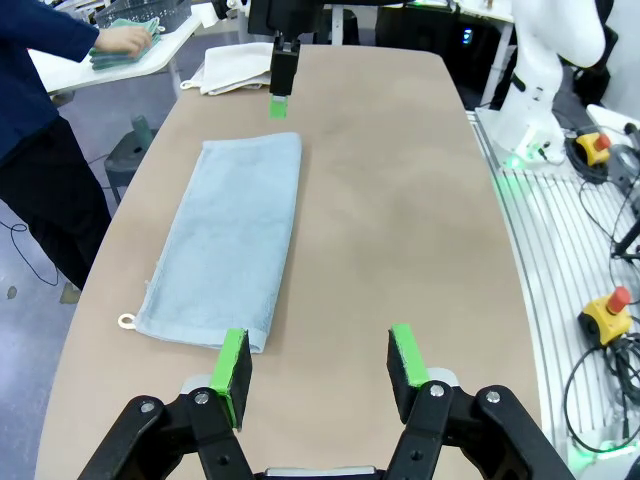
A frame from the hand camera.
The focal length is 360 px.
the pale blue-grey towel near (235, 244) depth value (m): 0.47
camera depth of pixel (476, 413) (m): 0.09
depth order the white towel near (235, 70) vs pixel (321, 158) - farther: white towel near (235, 70)
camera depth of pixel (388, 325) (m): 0.41
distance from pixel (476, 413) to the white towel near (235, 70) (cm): 80
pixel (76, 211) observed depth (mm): 795
